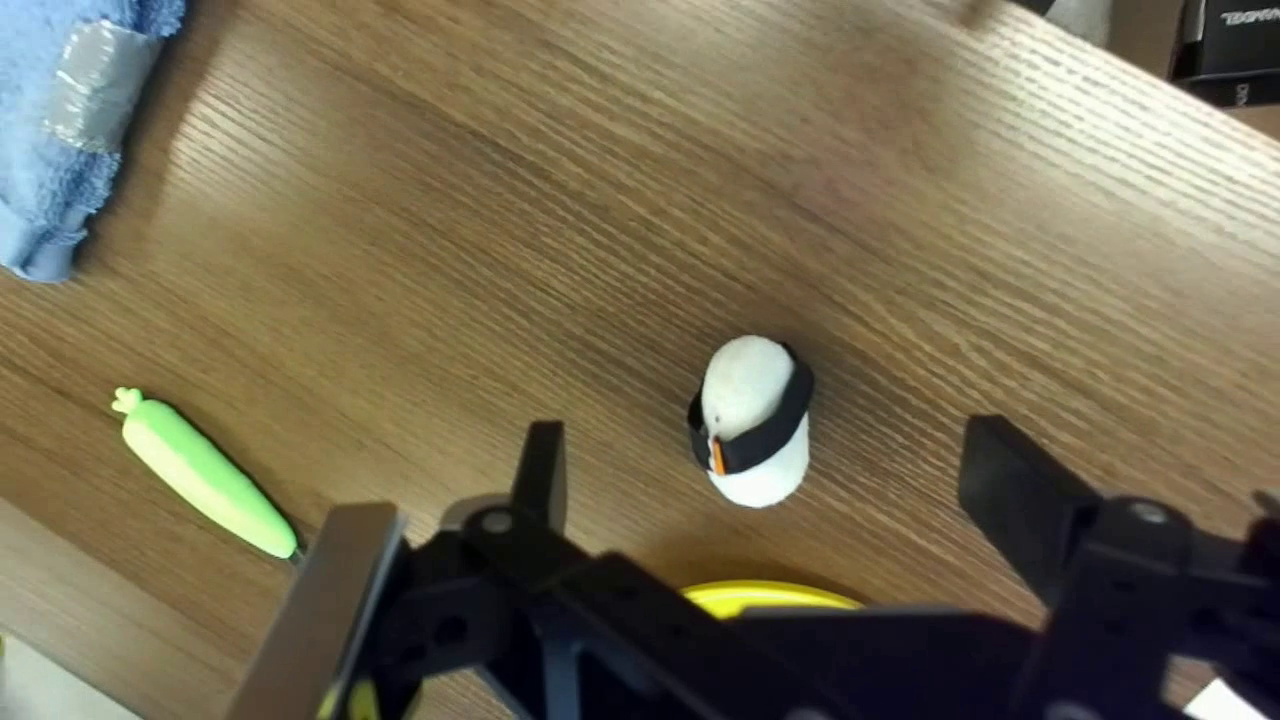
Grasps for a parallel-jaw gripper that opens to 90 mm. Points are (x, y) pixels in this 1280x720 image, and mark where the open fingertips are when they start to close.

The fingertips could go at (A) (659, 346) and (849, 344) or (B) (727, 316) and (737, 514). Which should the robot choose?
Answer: B

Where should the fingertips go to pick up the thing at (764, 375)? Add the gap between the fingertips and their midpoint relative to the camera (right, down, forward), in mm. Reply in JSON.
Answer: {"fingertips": [[658, 408], [841, 424]], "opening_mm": 62, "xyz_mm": [36, 18, 249]}

